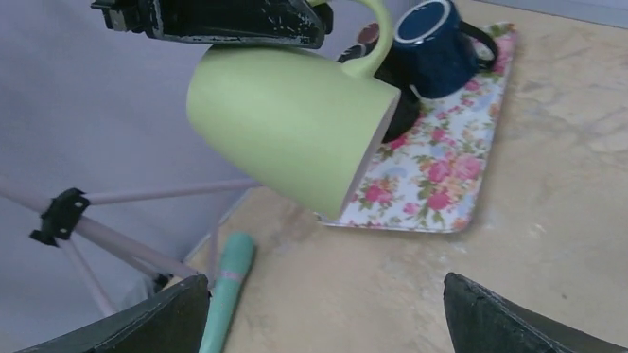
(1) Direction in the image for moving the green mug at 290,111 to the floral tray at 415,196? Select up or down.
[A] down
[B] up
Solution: [A] down
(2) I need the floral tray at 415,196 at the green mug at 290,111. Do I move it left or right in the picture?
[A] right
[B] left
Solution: [B] left
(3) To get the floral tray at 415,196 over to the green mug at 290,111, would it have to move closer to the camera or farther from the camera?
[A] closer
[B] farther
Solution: [A] closer
